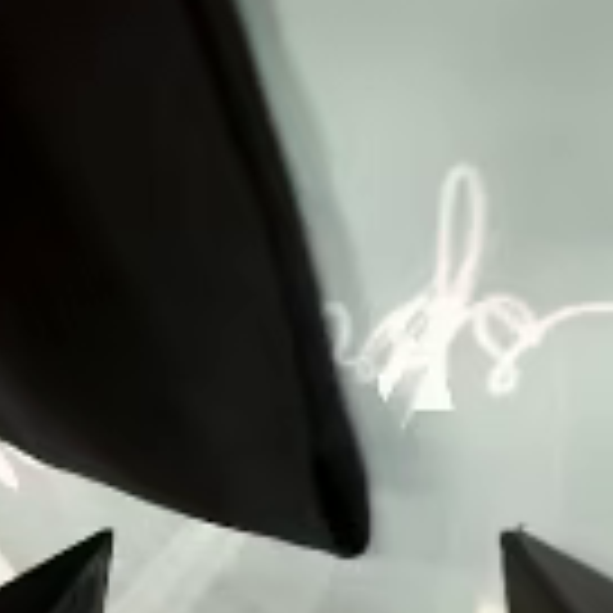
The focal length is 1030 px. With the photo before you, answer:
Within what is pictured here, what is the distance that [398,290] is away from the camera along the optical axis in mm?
206

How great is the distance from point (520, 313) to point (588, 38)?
0.055 meters

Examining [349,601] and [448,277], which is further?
[349,601]

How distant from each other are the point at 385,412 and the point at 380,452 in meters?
0.013

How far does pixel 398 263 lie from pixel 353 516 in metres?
0.078

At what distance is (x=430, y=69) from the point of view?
0.175 metres

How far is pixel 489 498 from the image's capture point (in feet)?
0.742

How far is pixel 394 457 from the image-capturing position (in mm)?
234

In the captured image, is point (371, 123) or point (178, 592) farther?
point (178, 592)

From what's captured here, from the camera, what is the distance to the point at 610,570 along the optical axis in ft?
0.721

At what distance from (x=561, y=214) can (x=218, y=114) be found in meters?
0.068

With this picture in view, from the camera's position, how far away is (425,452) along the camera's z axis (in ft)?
0.748

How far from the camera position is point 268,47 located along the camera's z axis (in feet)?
0.619

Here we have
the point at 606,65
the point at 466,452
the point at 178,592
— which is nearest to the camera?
the point at 606,65

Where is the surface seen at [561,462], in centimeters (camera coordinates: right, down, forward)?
(5.2, 3.2, 21.0)

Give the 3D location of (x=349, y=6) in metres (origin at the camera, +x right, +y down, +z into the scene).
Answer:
(0.007, -0.050, 0.176)

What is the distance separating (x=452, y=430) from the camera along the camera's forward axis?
22.0cm

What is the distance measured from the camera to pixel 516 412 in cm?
20.7

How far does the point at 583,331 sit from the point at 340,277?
0.050 metres

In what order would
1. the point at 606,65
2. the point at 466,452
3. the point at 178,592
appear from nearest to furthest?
1. the point at 606,65
2. the point at 466,452
3. the point at 178,592

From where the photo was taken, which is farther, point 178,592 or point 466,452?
point 178,592

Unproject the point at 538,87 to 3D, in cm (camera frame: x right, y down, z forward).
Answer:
(3.7, -3.5, 16.7)

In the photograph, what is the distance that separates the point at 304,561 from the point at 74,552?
108 millimetres
